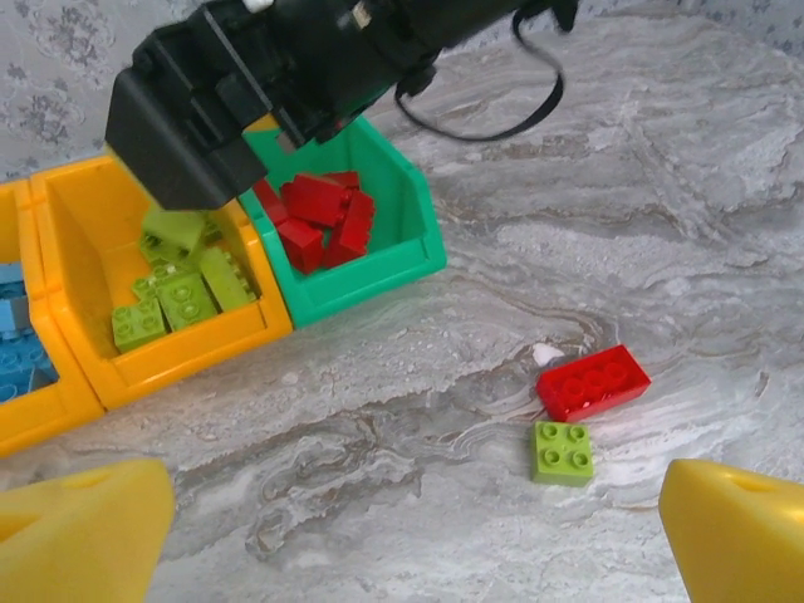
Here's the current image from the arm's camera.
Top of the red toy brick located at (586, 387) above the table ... 0.023 m
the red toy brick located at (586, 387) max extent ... 0.068 m
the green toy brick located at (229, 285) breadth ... 0.024 m
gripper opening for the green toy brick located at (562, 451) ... 0.032 m
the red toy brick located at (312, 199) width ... 0.034 m
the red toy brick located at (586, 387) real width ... 0.035 m
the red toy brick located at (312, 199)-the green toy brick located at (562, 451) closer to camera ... the green toy brick
